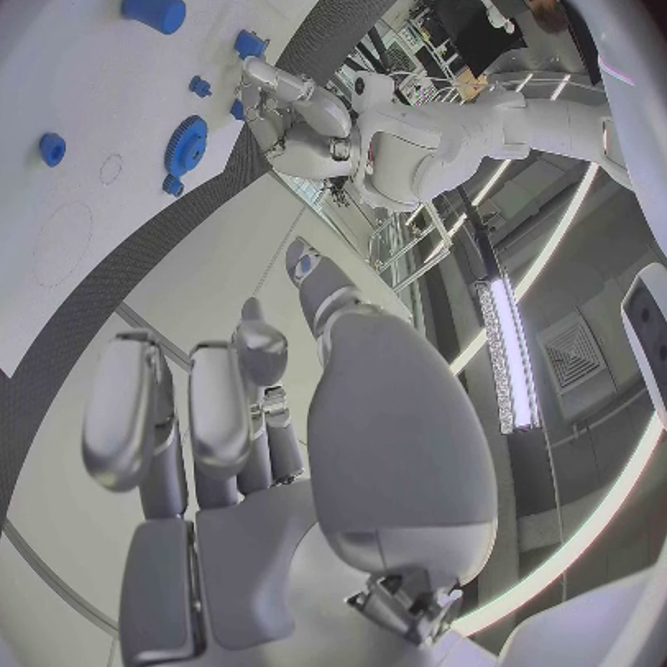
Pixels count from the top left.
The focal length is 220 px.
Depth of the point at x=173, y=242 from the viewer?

338 mm

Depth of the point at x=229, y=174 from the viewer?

398 mm

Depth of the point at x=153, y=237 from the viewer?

253 mm

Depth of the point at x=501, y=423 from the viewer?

500 mm

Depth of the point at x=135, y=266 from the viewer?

243 mm

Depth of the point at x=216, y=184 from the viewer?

368 mm

